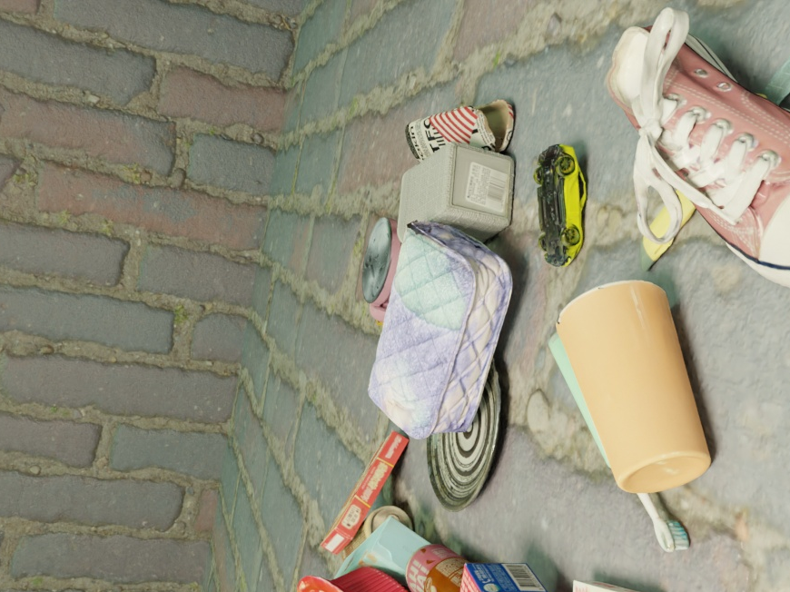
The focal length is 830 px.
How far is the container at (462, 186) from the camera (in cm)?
89.0
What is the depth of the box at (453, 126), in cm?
94.4
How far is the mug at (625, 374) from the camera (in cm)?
54.4
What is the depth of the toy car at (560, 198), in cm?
72.1
